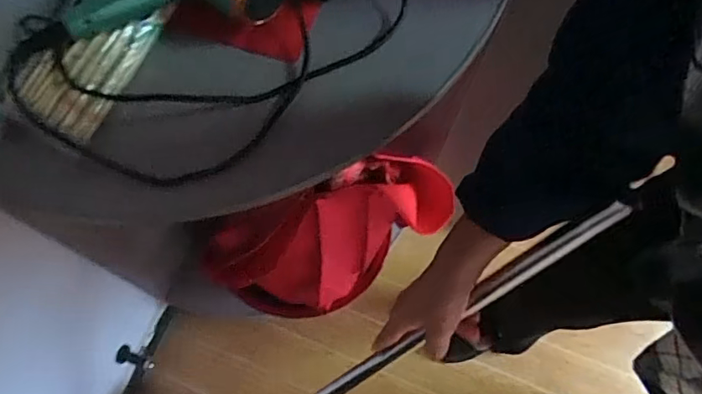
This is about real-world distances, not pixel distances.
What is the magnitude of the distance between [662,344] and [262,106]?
415mm

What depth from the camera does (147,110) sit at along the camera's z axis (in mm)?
492

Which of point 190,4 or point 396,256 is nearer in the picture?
point 190,4

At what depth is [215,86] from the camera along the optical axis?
53.3cm

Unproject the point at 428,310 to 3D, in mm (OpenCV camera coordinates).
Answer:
(71, 108, 499)

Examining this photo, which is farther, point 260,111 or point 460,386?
point 460,386

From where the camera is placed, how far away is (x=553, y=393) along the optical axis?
1123 millimetres

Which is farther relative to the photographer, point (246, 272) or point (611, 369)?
point (611, 369)

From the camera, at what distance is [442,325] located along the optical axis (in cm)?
50.0

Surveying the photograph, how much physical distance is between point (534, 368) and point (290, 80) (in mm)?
908

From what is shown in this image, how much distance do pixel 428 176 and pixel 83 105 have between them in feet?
1.822

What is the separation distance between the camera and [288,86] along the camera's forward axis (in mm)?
527

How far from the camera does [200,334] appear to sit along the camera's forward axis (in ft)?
3.594

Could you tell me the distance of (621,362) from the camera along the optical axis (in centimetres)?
114.1

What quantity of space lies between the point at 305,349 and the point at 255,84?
0.741 meters

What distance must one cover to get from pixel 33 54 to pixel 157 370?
0.805 metres

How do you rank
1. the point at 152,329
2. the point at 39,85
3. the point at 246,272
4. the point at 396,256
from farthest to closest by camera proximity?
the point at 396,256
the point at 152,329
the point at 246,272
the point at 39,85

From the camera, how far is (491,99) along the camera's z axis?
0.803m

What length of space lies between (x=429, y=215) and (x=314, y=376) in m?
0.471

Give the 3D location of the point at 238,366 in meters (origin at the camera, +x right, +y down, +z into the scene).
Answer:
(-0.245, 0.370, 1.090)

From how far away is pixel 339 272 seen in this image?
896 millimetres

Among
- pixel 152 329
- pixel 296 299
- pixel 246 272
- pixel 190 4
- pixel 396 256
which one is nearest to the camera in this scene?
pixel 190 4

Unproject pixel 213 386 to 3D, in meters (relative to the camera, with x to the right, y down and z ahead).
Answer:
(-0.297, 0.409, 1.070)
